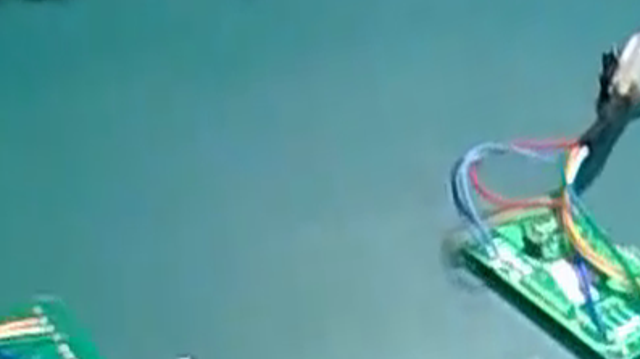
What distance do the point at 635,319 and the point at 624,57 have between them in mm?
152

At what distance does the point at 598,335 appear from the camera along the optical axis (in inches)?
16.72

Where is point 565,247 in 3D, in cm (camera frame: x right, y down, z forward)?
(8.6, 2.4, 45.8)

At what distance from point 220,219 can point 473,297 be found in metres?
0.376

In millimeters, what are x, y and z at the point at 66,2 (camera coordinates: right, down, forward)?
(-127, -89, 640)

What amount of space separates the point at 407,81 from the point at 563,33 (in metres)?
0.090

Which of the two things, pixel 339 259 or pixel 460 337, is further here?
pixel 339 259

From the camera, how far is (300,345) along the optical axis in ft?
2.858

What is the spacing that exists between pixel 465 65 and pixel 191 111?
6.38 inches

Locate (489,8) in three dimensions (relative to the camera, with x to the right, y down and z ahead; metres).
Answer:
(0.081, -0.082, 0.620)

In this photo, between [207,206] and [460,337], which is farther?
[207,206]

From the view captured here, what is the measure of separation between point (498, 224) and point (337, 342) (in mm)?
397

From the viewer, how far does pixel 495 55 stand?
2.163ft

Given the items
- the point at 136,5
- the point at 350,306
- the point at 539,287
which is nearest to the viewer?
the point at 539,287

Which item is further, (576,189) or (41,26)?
(41,26)

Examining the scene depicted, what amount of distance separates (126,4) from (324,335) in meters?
0.296

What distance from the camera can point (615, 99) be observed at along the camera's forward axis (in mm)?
529

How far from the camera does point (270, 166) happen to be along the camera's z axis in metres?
0.789

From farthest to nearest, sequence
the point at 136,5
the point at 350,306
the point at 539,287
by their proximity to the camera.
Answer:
the point at 350,306 > the point at 136,5 > the point at 539,287

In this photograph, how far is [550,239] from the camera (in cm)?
45.9

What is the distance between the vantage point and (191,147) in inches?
30.75

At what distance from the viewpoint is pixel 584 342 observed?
42.4cm

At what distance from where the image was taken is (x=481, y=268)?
455mm
